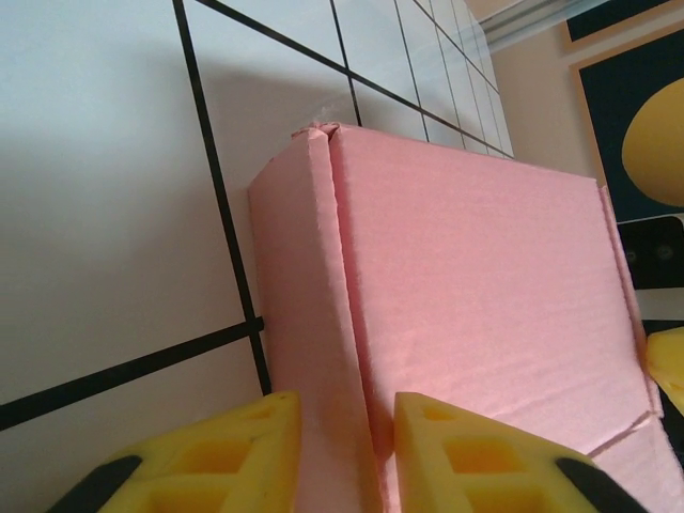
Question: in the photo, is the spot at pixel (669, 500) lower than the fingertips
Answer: Yes.

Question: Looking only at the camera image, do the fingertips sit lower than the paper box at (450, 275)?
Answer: Yes.

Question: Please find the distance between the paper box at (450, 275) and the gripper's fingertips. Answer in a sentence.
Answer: The paper box is 0.049 m away.

